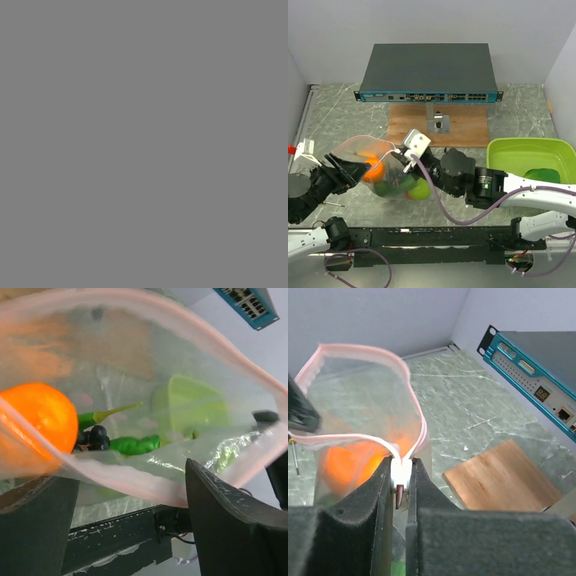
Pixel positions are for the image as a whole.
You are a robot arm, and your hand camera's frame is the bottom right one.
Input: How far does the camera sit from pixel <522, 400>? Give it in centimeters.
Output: around 79.1 cm
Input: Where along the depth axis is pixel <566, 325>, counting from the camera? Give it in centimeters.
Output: around 62.8 cm
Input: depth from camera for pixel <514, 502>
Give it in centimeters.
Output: around 56.3 cm
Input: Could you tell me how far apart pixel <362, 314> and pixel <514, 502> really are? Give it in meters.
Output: around 0.569 m
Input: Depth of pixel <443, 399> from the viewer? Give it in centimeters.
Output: around 71.7 cm
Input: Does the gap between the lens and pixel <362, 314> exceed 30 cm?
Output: yes
